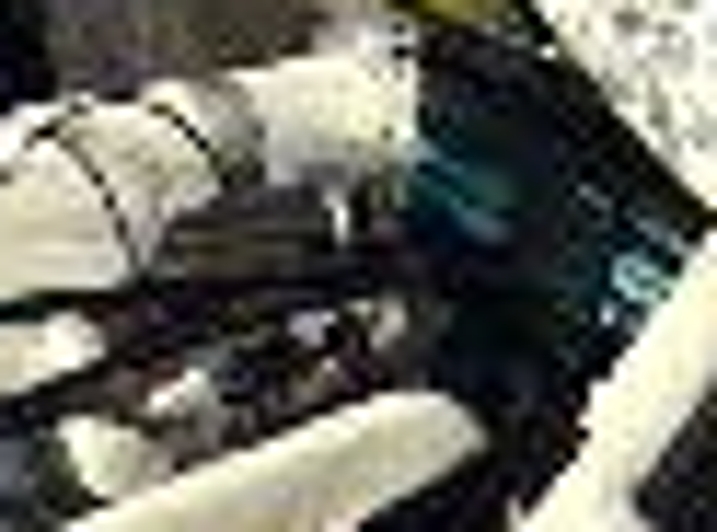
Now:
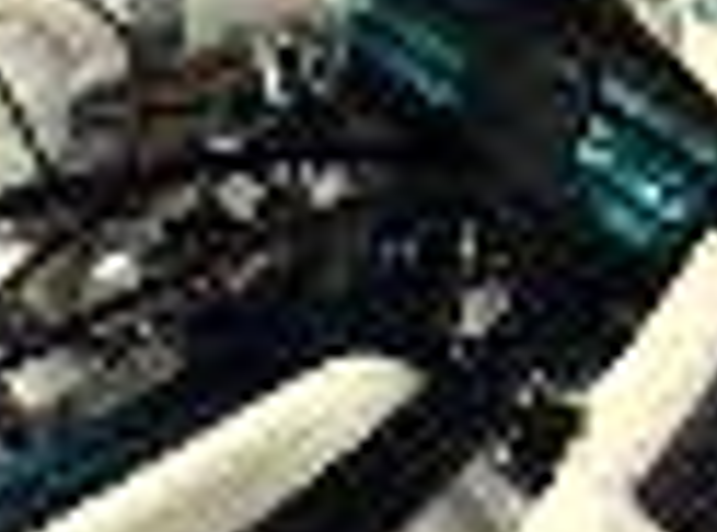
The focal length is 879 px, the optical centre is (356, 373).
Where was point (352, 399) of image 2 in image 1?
[412, 435]
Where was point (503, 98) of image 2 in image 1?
[543, 228]
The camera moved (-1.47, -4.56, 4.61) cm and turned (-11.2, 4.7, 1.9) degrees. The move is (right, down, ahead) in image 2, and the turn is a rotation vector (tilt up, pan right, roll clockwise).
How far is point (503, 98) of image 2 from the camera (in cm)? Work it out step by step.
Same point in image 1: (543, 228)
Lens distortion: too large to triangulate
Estimated depth ≈ 54.3 cm
